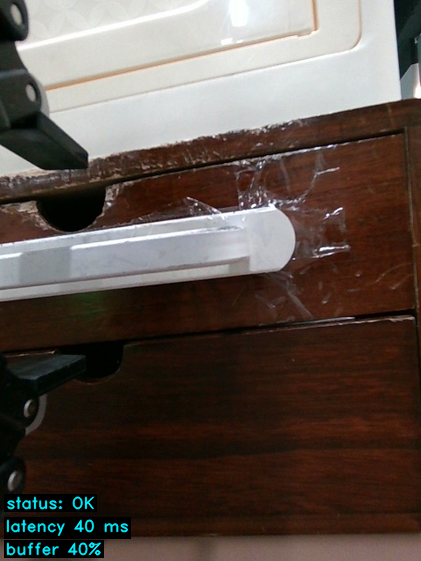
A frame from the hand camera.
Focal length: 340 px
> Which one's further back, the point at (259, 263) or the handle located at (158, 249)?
the point at (259, 263)
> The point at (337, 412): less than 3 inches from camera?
Nope.
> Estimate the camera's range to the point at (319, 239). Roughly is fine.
About 6 inches.
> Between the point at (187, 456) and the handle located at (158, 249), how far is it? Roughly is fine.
That's roughly 5 inches.
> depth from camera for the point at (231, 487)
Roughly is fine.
Its depth is about 7 inches.
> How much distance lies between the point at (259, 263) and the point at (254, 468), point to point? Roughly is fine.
About 4 inches.
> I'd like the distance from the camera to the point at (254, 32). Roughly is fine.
It's 6 inches away.
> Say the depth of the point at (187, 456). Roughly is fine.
The camera is 7 inches from the point at (187, 456).
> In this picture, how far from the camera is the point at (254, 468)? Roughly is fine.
I'd estimate 7 inches.
